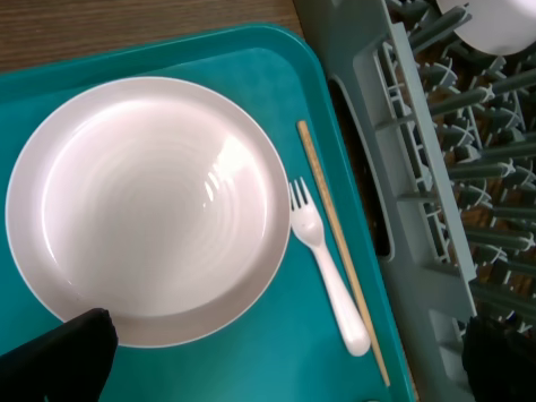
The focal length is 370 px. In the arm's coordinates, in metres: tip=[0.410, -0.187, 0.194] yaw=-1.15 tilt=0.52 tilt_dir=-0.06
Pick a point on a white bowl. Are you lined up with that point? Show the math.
White bowl: pixel (147, 202)
Spot straight below the gripper: (223, 243)
Offset right in the picture ≈ -0.055 m
Offset up in the picture ≈ 0.031 m
Picture right, in the arm's axes = (cos(yaw), sin(yaw)) = (cos(-1.15), sin(-1.15)) = (0.408, -0.913)
Picture up, in the arm's axes = (-sin(yaw), cos(yaw)) = (0.913, 0.408)
Move = offset right × picture right + offset up × picture up = -0.055 × (0.408, -0.913) + 0.031 × (0.913, 0.408) = (0.006, 0.063) m
New position = tip + move = (0.410, -0.187) + (0.006, 0.063) = (0.416, -0.124) m
Distance to move = √(0.006² + 0.063²) = 0.063 m
Lined up (within 0.02 m)? 0.063 ≥ 0.02, so no
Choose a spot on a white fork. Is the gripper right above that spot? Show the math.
White fork: pixel (305, 220)
Spot straight below the gripper: (223, 243)
Offset right in the picture ≈ 0.064 m
Offset up in the picture ≈ 0.018 m
Picture right, in the arm's axes = (cos(yaw), sin(yaw)) = (cos(-1.15), sin(-1.15)) = (0.408, -0.913)
Picture up, in the arm's axes = (-sin(yaw), cos(yaw)) = (0.913, 0.408)
Move = offset right × picture right + offset up × picture up = 0.064 × (0.408, -0.913) + 0.018 × (0.913, 0.408) = (0.043, -0.051) m
New position = tip + move = (0.410, -0.187) + (0.043, -0.051) = (0.453, -0.238) m
Distance to move = √(0.043² + (-0.051)²) = 0.067 m
Lined up (within 0.02 m)? 0.067 ≥ 0.02, so no
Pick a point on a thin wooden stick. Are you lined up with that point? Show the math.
Thin wooden stick: pixel (305, 136)
Spot straight below the gripper: (223, 243)
Offset right in the picture ≈ 0.063 m
Offset up in the picture ≈ 0.085 m
Picture right, in the arm's axes = (cos(yaw), sin(yaw)) = (cos(-1.15), sin(-1.15)) = (0.408, -0.913)
Picture up, in the arm's axes = (-sin(yaw), cos(yaw)) = (0.913, 0.408)
Move = offset right × picture right + offset up × picture up = 0.063 × (0.408, -0.913) + 0.085 × (0.913, 0.408) = (0.103, -0.023) m
New position = tip + move = (0.410, -0.187) + (0.103, -0.023) = (0.513, -0.210) m
Distance to move = √(0.103² + (-0.023)²) = 0.106 m
Lined up (within 0.02 m)? 0.106 ≥ 0.02, so no
